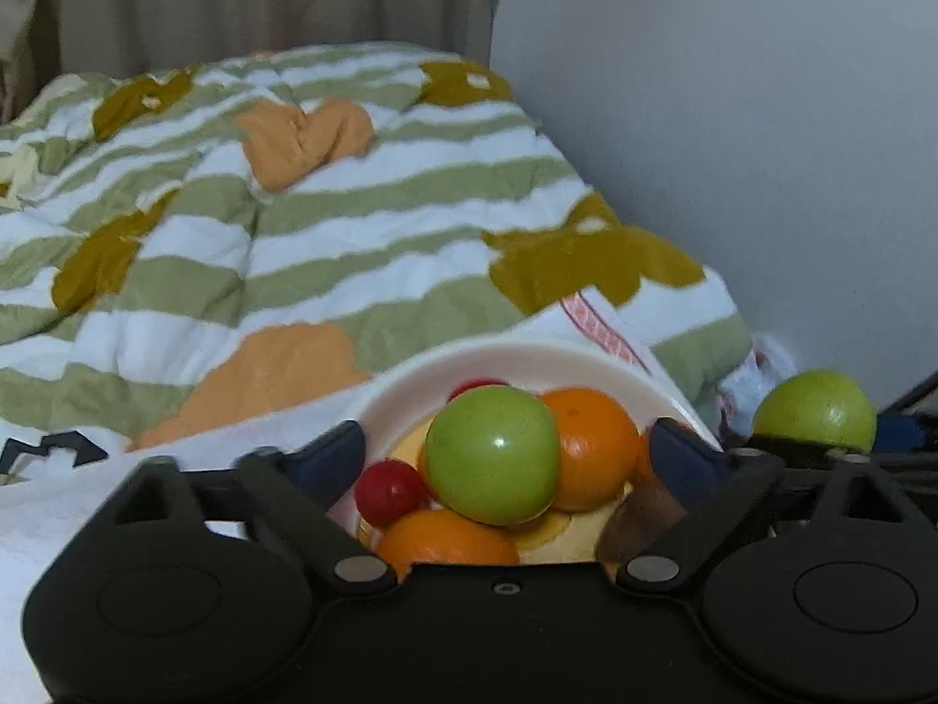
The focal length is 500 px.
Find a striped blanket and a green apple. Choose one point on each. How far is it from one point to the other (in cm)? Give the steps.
Striped blanket: at (160, 290), depth ~ 41.7 cm
Green apple: at (492, 446), depth ~ 16.1 cm
Offset in the image plane ~ 35.6 cm
Depth offset = 41.7 - 16.1 = 25.6 cm
Total distance = sqrt(offset in the image plane**2 + depth offset**2) = sqrt(35.6**2 + 25.6**2) = 43.8 cm
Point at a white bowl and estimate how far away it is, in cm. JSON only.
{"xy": [410, 392], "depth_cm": 23.0}
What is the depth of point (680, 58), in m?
0.67
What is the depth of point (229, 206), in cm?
53.3
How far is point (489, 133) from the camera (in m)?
0.76
